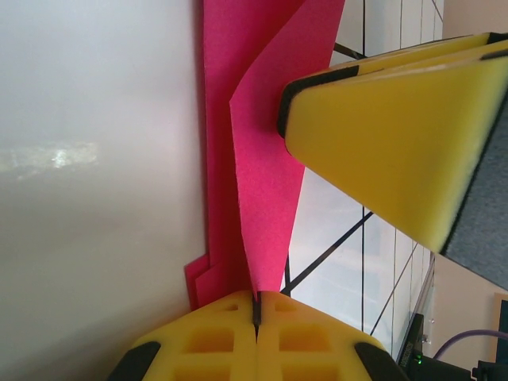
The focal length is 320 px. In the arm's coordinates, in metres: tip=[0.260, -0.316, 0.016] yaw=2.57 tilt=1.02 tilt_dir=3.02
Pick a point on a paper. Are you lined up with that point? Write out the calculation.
Paper: pixel (262, 44)
Going straight down, the gripper lands at: (233, 299)
Error right in the picture ≈ 0.004 m
Error up in the picture ≈ 0.076 m
Picture right, in the arm's axes = (cos(yaw), sin(yaw)) = (cos(2.57), sin(2.57)) = (-0.841, 0.541)
Picture up, in the arm's axes = (-sin(yaw), cos(yaw)) = (-0.541, -0.841)
Move = error right × picture right + error up × picture up = 0.004 × (-0.841, 0.541) + 0.076 × (-0.541, -0.841) = (-0.044, -0.062) m
New position = tip + move = (0.260, -0.316) + (-0.044, -0.062) = (0.216, -0.378) m
Length of the move = √((-0.044)² + (-0.062)²) = 0.076 m
Lined up (within 0.02 m)? 0.076 ≥ 0.02, so no
